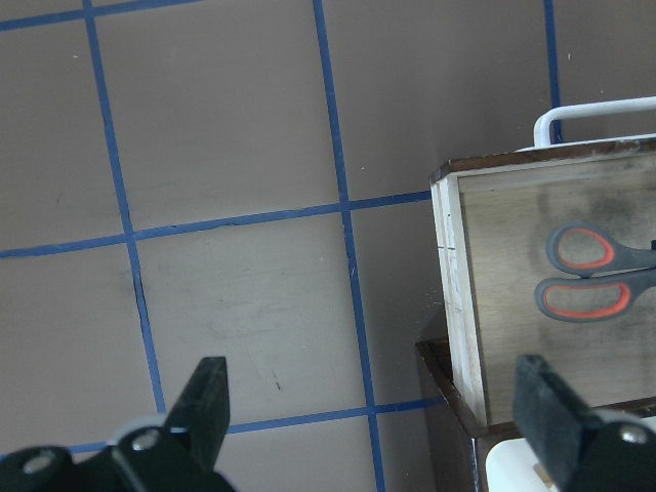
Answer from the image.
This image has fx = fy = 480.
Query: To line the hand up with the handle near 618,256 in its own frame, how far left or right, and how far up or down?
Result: right 22.7 centimeters, down 2.4 centimeters
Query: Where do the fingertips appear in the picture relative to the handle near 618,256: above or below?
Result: below
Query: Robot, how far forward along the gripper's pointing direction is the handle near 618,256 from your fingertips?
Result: 26.0 centimeters
